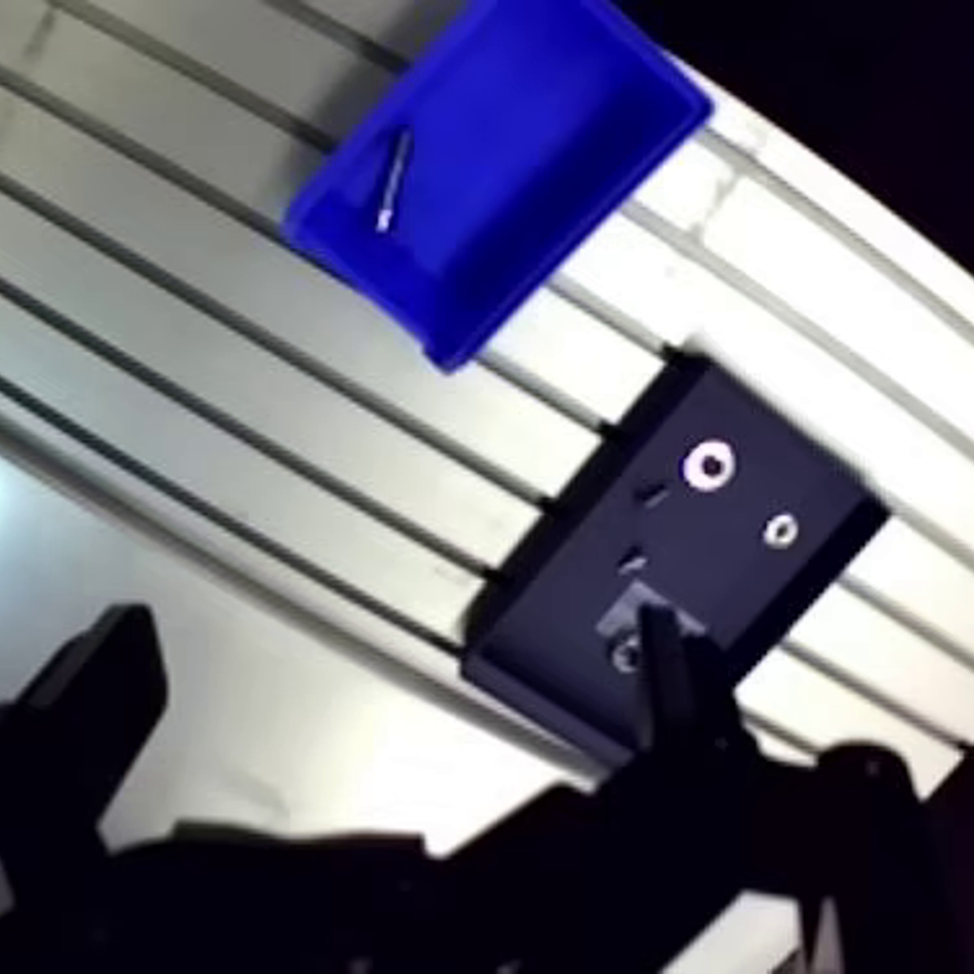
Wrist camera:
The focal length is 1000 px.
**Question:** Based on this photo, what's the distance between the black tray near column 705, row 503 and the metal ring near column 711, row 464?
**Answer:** ~0.8 inches

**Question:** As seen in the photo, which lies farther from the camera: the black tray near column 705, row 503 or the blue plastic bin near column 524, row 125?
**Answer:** the black tray

